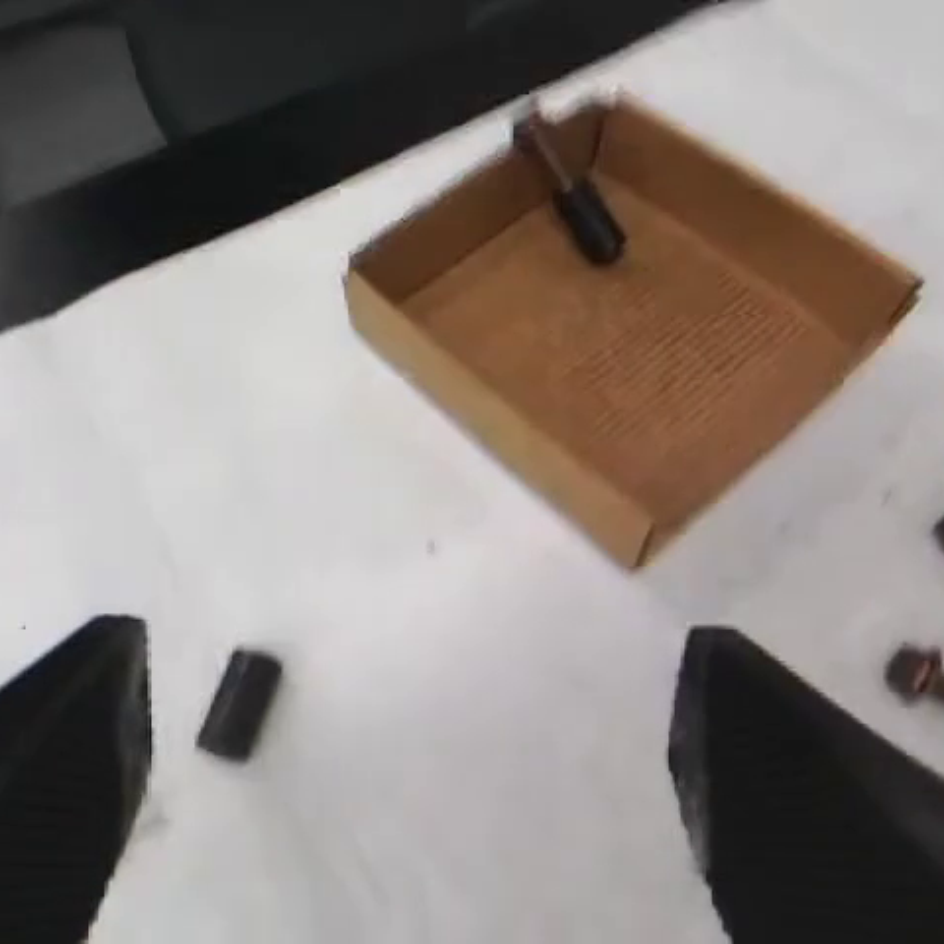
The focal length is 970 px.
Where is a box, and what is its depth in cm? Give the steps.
Pixel: (482, 421)
Opposite edges: (481, 169), (787, 437)
Size in pixels = √((787 - 481)² + (437 - 169)²) = 407 px
Physical size ≈ 16.3 cm
Distance from the camera = focal length × physical size / size in pixels = 970 × 16.3 / 407 = 38.8 cm
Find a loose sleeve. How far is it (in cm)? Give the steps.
Pixel: (240, 701)
Opposite edges: (214, 693), (267, 715)
Size in pixels = √((267 - 214)² + (715 - 693)²) = 57 px
Physical size ≈ 1.9 cm
Distance from the camera = focal length × physical size / size in pixels = 970 × 1.9 / 57 = 32.3 cm
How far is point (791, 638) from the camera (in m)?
0.332
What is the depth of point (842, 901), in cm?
7.9
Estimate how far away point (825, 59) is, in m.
0.497
